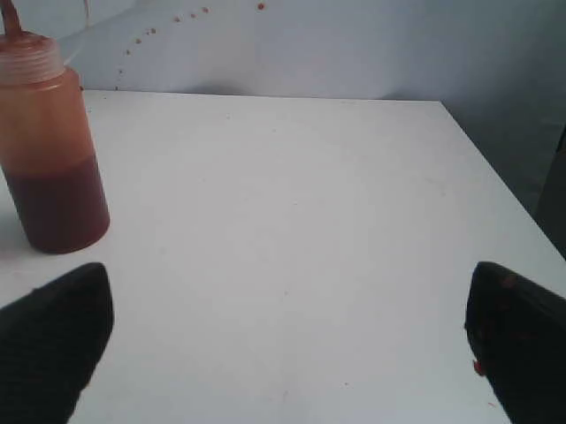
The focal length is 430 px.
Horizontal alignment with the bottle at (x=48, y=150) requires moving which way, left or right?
Left
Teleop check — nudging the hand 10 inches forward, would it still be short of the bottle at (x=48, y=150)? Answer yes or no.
No
